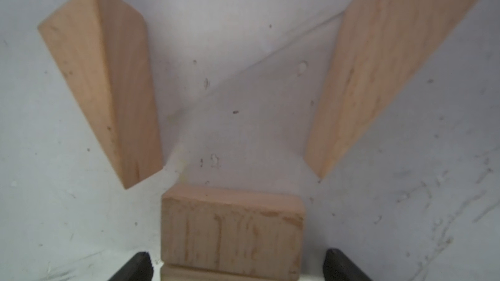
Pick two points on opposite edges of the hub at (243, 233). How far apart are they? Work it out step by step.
Physical span ≈ 5.9 cm
Endpoints: (161, 224), (302, 240)
Apparent span = sqrt((302 - 161)^2 + (240 - 224)^2) = 142 px
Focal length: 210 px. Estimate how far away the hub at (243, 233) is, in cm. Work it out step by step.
Depth = focal length * physical span / apparent span = 210 * 5.9 / 142 = 8.7 cm
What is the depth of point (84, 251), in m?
0.115
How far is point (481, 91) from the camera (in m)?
0.082
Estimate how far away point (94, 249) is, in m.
0.114
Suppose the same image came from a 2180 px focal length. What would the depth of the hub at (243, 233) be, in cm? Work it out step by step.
Depth = focal length * physical span / apparent span = 2180 * 5.9 / 142 = 90.6 cm
